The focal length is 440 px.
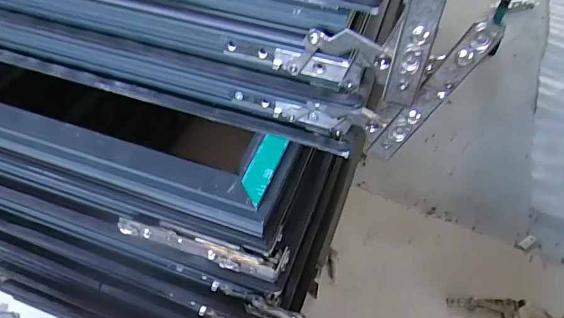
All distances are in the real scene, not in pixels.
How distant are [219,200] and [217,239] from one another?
35 millimetres

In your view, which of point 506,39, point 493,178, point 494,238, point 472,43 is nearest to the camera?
point 472,43

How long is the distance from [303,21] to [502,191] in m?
1.010

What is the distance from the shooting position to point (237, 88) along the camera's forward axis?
0.392 meters

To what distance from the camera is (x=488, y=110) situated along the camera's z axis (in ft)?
4.274

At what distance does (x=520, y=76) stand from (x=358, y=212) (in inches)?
31.92

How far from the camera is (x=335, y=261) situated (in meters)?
0.966

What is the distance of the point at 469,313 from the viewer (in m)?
0.903

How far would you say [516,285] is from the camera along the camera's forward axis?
3.131 feet

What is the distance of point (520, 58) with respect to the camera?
1.499 metres

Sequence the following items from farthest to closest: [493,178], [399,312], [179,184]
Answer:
[493,178], [399,312], [179,184]

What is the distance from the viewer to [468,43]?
273 millimetres

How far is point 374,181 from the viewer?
112.5 cm

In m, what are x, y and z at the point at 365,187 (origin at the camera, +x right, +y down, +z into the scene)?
(0.211, 0.072, 1.106)

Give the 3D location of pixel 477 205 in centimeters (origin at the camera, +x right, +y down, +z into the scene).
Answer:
(48.8, 11.5, 109.2)

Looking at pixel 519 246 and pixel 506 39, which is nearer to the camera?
pixel 519 246

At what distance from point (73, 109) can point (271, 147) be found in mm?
430

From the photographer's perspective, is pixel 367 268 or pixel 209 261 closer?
pixel 209 261

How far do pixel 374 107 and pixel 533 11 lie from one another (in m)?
1.736

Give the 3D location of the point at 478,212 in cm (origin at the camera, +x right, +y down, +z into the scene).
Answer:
(48.3, 13.2, 107.3)

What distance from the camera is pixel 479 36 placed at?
26.9cm

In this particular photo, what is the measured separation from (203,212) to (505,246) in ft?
2.968

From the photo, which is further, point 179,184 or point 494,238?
point 494,238
